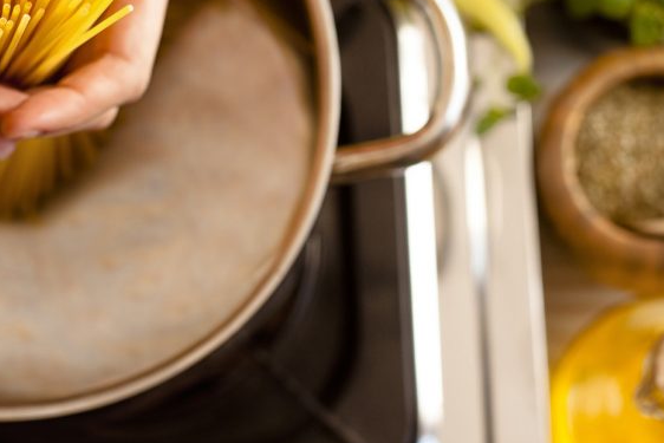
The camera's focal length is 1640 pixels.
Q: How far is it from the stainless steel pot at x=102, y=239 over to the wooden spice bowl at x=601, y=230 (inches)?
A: 8.5
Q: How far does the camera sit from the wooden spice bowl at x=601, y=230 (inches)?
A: 27.0
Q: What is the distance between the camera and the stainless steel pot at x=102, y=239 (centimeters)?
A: 59.9
